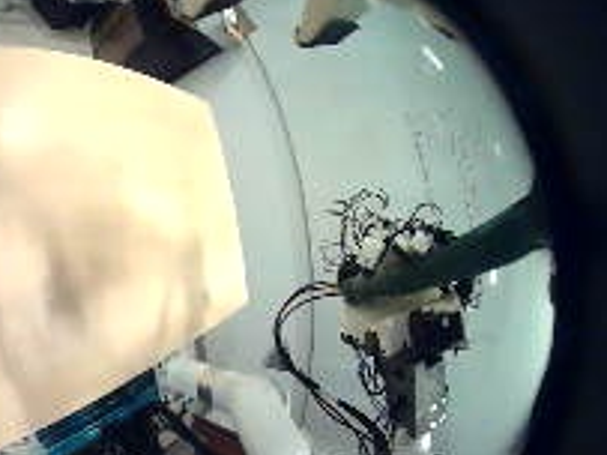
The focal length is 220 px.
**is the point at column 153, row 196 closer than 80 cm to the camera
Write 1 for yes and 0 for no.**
1

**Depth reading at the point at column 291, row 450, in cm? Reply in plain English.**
I'd estimate 26.1 cm.

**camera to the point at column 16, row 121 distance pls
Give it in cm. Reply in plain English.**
Looks like 15.5 cm.

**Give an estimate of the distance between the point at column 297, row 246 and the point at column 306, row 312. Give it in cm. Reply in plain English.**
Approximately 35.3 cm.

